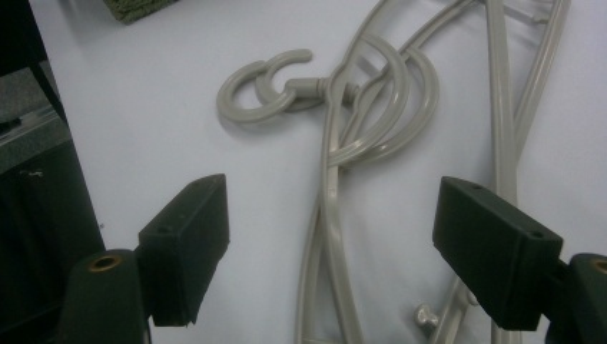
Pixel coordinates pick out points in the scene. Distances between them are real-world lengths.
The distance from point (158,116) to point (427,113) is 7.8 in.
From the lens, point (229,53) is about 10.5 in away.
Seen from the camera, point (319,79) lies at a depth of 8.6 in.
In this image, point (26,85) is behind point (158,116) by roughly 39.2 in.
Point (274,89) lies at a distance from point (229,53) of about 2.5 in.
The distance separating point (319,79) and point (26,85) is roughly 60.4 in.
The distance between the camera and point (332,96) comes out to 8.4 in.
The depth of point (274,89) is 9.5 in.
